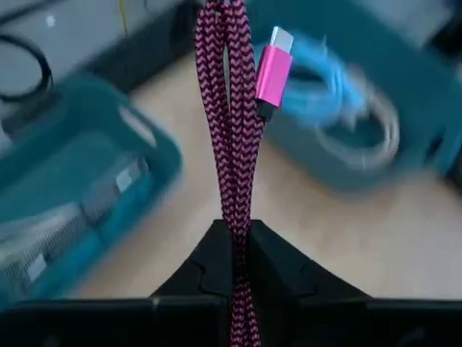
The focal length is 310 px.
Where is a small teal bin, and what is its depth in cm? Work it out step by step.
Position in the image: (41, 176)
Edge pixels: (4, 153), (84, 272)
Apparent span = sqrt((84 - 4)^2 + (272 - 153)^2) = 143 px
Actual span: about 13.1 cm
Distance from the camera = focal length * actual span / apparent span = 310 * 13.1 / 143 = 28.4 cm
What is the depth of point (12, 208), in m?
0.294
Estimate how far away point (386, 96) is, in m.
0.429
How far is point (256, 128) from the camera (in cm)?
9.1
